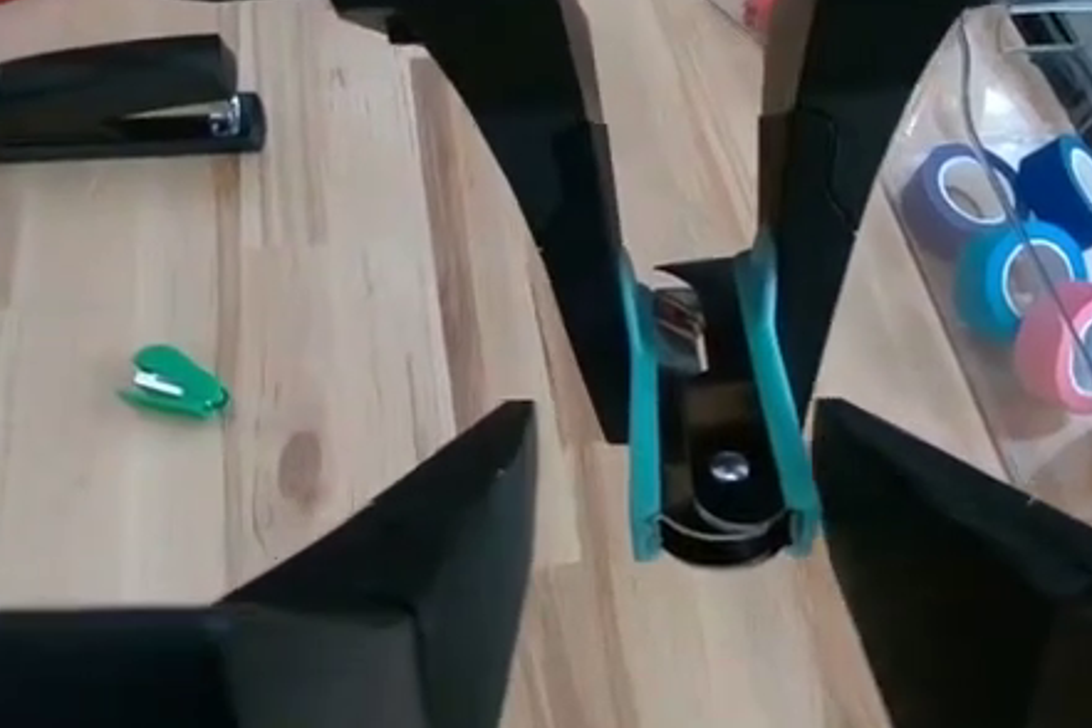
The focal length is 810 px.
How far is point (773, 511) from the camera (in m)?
0.10
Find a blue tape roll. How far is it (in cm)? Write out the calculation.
Pixel: (1004, 283)
Endpoints: (962, 315), (1063, 230)
Apparent size = √((1063 − 962)² + (315 − 230)²) = 132 px
Physical size ≈ 6.4 cm
Distance from the camera = focal length × physical size ÷ apparent size = 810 × 6.4 ÷ 132 = 39.3 cm
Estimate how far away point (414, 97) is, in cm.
44.0
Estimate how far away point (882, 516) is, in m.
0.08
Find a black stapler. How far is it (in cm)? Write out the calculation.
Pixel: (130, 97)
Endpoints: (111, 46), (116, 158)
Apparent size = √((116 − 111)² + (158 − 46)²) = 112 px
Physical size ≈ 5.4 cm
Distance from the camera = focal length × physical size ÷ apparent size = 810 × 5.4 ÷ 112 = 39.1 cm
